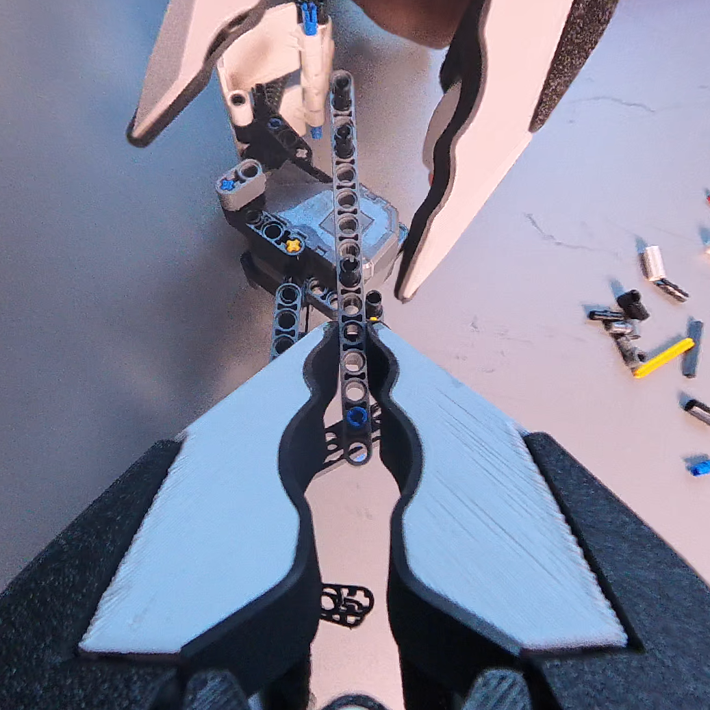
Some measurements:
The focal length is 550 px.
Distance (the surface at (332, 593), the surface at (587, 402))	6 inches
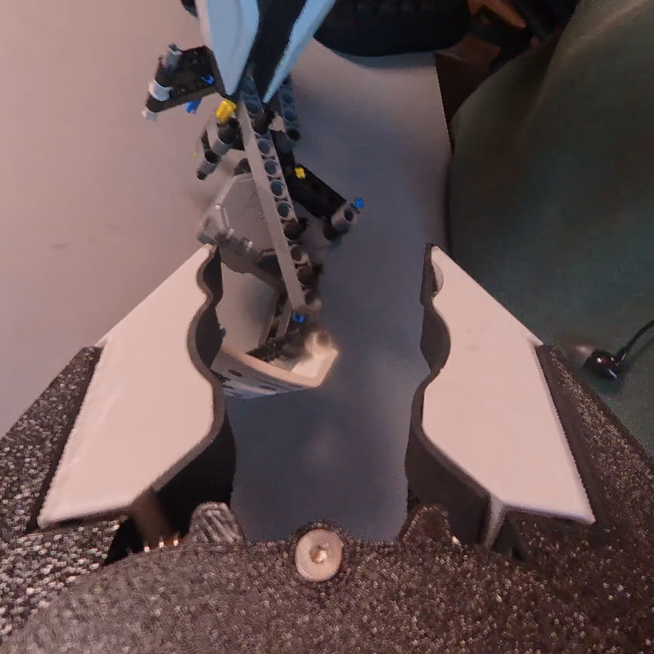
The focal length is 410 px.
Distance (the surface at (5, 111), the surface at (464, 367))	8 inches
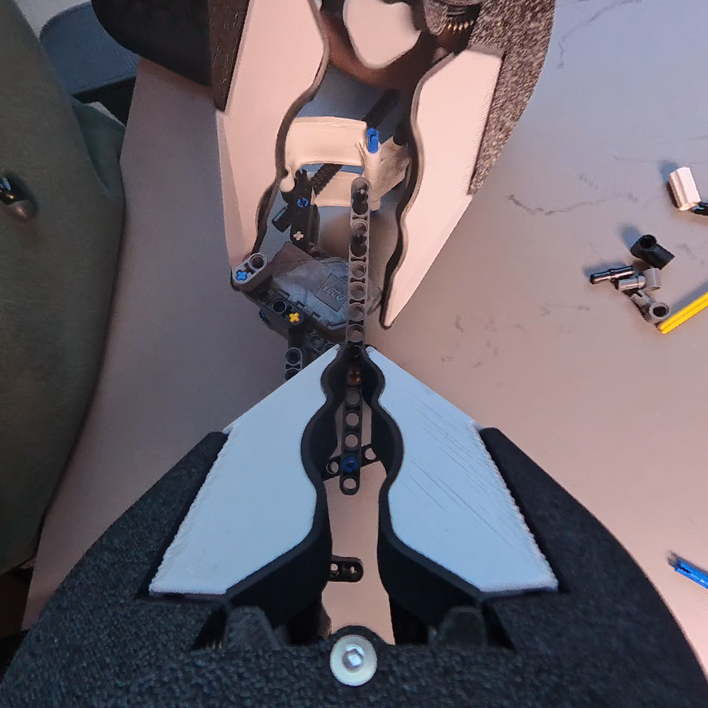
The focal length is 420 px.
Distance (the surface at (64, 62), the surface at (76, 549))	19 inches
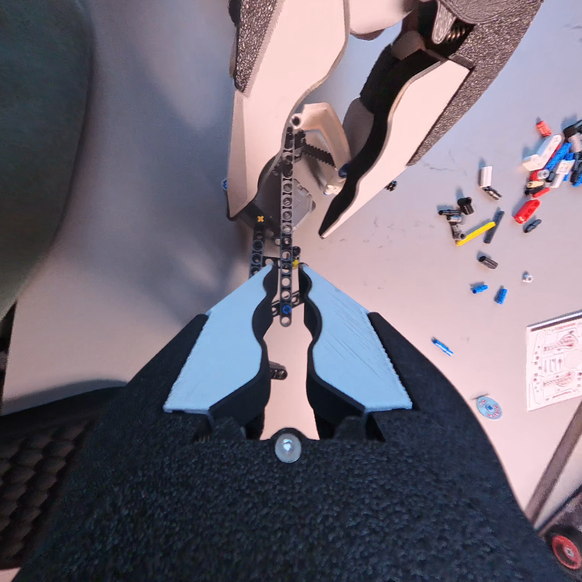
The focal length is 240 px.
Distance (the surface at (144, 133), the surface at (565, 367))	19 inches
